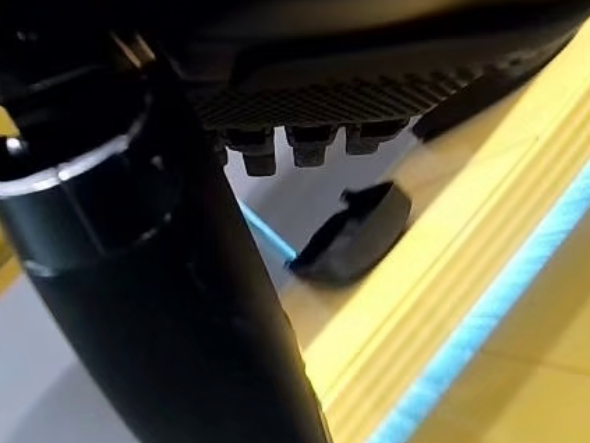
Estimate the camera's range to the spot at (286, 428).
The camera is 7.2 cm from the spot at (286, 428).
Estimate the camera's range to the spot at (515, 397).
The camera is 56.1 cm from the spot at (515, 397).
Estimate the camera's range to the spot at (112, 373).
The camera is 6.0 cm from the spot at (112, 373).
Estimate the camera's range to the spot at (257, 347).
The camera is 6.7 cm from the spot at (257, 347).
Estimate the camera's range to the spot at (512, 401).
The camera is 56.1 cm from the spot at (512, 401).
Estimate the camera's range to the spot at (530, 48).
The camera is 5.4 cm from the spot at (530, 48).
